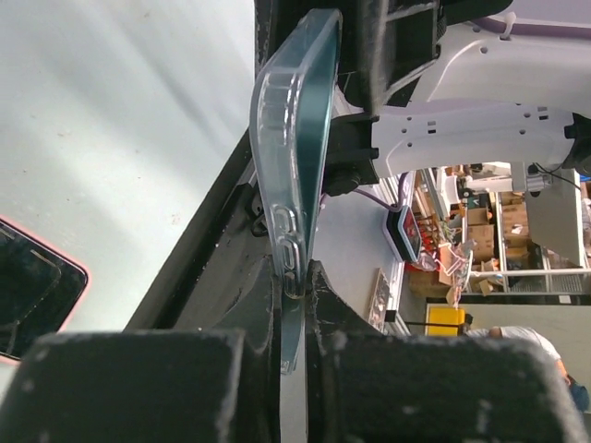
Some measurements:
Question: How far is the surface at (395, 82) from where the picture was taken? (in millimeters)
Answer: 146 mm.

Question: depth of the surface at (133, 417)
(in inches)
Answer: 1.2 in.

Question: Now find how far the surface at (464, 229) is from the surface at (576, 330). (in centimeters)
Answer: 145.9 cm.

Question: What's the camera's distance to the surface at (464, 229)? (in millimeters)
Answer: 4175 mm.

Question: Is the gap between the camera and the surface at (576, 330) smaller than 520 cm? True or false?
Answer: True.

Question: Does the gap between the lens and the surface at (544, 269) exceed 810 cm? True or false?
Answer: False.

